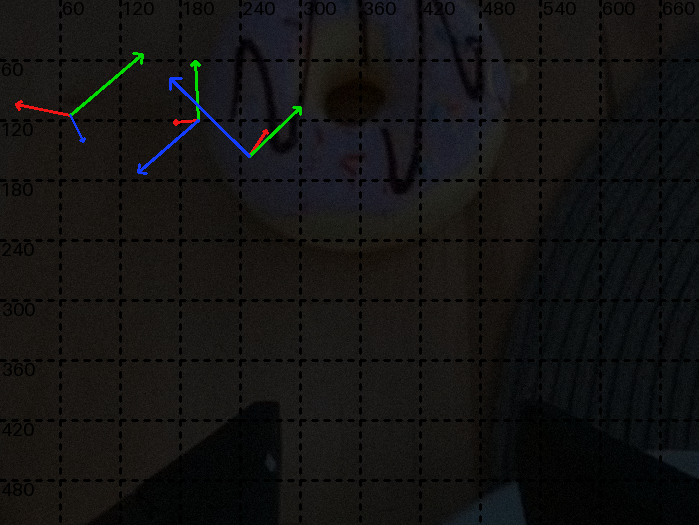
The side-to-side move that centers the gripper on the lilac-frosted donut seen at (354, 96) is 0.8 centimeters to the left.
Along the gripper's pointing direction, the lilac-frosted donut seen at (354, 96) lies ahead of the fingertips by 12.0 centimeters.
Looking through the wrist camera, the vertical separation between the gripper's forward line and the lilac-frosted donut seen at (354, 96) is 4.5 centimeters up.
